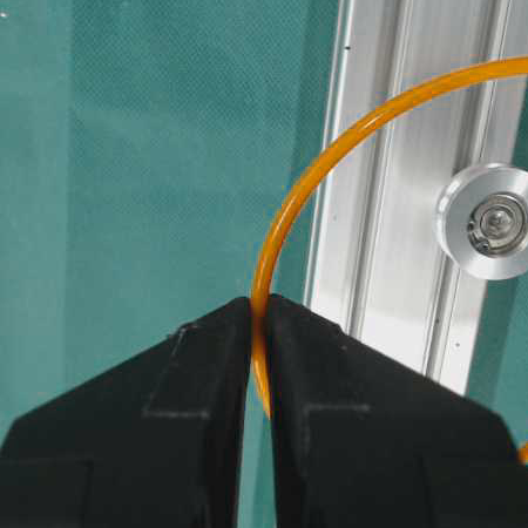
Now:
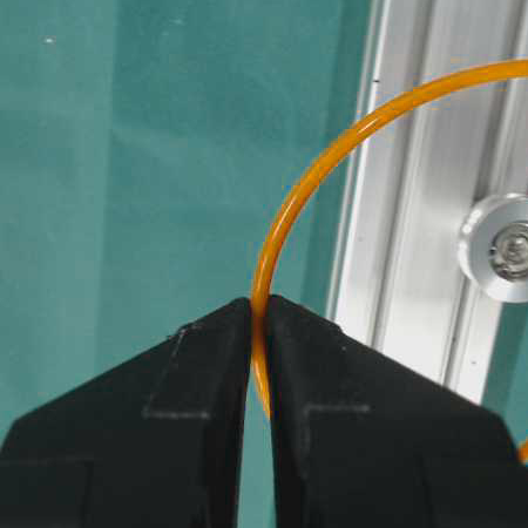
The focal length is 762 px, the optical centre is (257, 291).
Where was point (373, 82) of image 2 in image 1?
[344, 49]
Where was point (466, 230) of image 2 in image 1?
[444, 204]
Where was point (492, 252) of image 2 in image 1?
[471, 227]
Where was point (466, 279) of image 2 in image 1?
[447, 257]
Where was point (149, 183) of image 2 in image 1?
[114, 164]
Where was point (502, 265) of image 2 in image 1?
[482, 241]
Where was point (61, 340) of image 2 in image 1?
[29, 331]
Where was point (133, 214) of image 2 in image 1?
[98, 197]
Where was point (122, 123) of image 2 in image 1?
[83, 102]
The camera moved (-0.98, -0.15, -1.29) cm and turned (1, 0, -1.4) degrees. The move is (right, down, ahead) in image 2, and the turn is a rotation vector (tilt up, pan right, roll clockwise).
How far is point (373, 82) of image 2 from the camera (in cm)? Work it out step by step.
Match in image 1: (344, 49)
Lens distortion: small
Without the rotation = (344, 49) rotated by (-1, 0, 1.4) degrees = (349, 66)
Parallax in x = 349 - 373 = -24 px
Pixels from centre = 349 - 257 = 92 px
Depth = (focal length × move right - pixels from centre × move ahead) / parallax = (762 × (-0.98) - 92 × (-1.29)) / (-24) = (-746.76 - (-118.68)) / (-24) = -628.08 / (-24) = 26.2 cm
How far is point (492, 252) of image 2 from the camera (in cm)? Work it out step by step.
Match in image 1: (471, 227)
Lens distortion: small
Without the rotation = (471, 227) rotated by (-1, 0, 1.4) degrees = (472, 246)
Parallax in x = 472 - 492 = -20 px
Pixels from centre = 472 - 257 = 215 px
Depth = (focal length × move right - pixels from centre × move ahead) / parallax = (762 × (-0.98) - 215 × (-1.29)) / (-20) = (-746.76 - (-277.35)) / (-20) = -469.41 / (-20) = 23.5 cm
